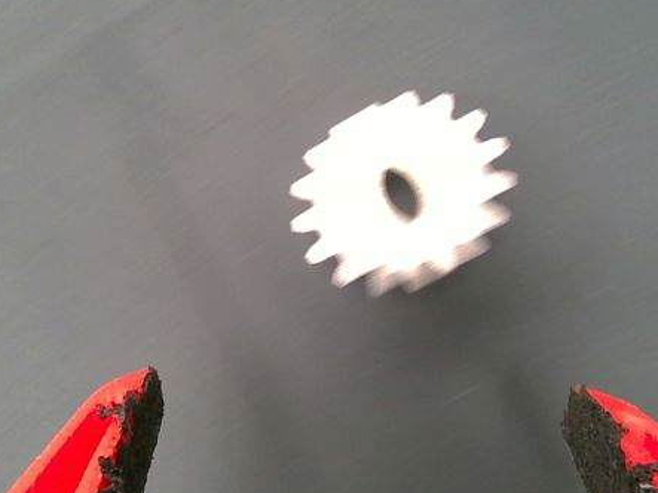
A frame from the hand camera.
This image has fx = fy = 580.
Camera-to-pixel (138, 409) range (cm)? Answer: 8.3
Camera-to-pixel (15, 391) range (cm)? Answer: 15.4
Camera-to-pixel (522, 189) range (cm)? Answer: 14.9
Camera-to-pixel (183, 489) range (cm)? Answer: 14.9
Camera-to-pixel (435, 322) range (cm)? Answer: 14.8
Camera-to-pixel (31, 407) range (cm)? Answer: 15.3
